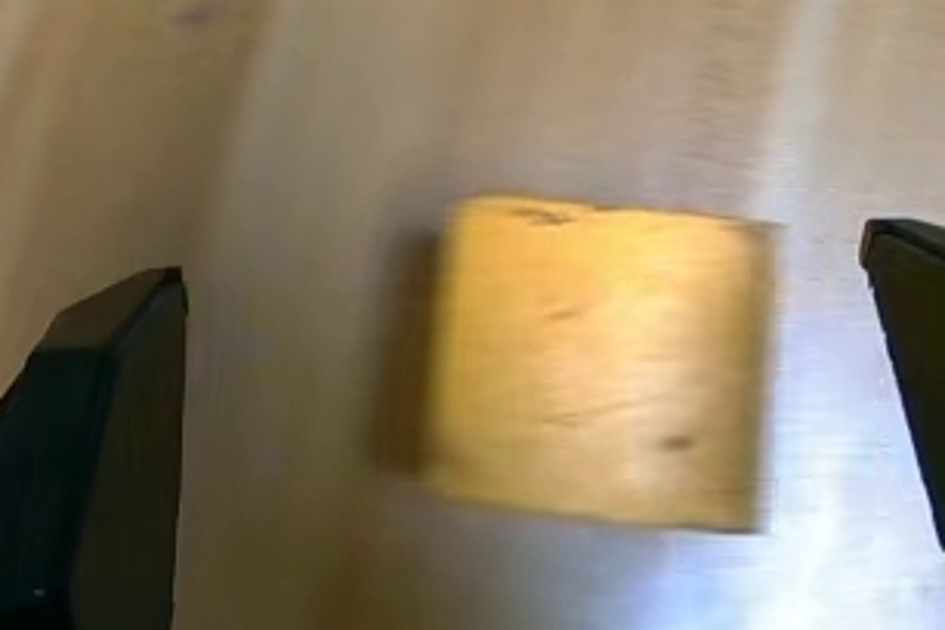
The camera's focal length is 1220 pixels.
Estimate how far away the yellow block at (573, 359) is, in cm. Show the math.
Actual size: about 4.0 cm
Endpoints: (437, 346), (763, 378)
Size in the image = sqrt((763 - 437)^2 + (378 - 346)^2) = 328 px
Distance = focal length * actual size / size in the image = 1220 * 4.0 / 328 = 14.9 cm
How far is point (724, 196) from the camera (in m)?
0.19
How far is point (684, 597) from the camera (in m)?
0.18
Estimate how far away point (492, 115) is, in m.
0.19
